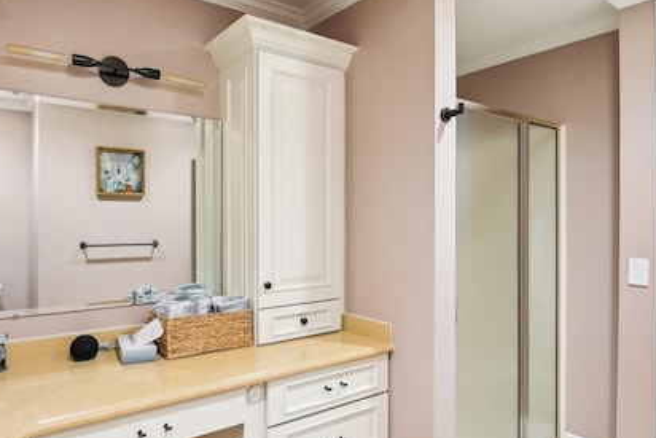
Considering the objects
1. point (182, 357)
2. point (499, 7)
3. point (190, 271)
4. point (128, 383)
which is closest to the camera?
point (128, 383)

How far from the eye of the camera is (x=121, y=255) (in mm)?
1920

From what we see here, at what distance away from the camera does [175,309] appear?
1796 millimetres

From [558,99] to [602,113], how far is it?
0.27m

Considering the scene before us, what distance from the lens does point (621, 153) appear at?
96.4 inches

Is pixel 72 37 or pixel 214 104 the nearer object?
pixel 72 37

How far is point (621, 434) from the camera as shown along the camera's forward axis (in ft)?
7.97

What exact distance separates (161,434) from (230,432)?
328mm

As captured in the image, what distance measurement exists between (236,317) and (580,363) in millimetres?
2088

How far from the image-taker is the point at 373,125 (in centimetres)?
214

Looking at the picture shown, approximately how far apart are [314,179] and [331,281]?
487 mm

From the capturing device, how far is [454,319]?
2007 millimetres

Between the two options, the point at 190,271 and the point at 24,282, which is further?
the point at 190,271

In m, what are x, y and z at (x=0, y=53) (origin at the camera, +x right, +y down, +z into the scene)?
(-1.24, -0.63, 1.65)

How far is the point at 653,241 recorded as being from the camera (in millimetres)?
2333

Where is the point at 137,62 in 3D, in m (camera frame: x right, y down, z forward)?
(-0.84, -0.68, 1.97)

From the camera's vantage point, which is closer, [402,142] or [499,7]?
[402,142]

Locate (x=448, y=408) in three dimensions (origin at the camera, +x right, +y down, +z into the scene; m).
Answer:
(0.48, 0.78, 1.94)

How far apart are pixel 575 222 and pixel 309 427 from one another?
2017 mm

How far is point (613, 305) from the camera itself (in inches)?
106

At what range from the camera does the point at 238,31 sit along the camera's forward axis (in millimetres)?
1955

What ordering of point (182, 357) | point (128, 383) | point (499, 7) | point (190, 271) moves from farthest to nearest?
point (499, 7) → point (190, 271) → point (182, 357) → point (128, 383)

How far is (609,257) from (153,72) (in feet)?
8.41
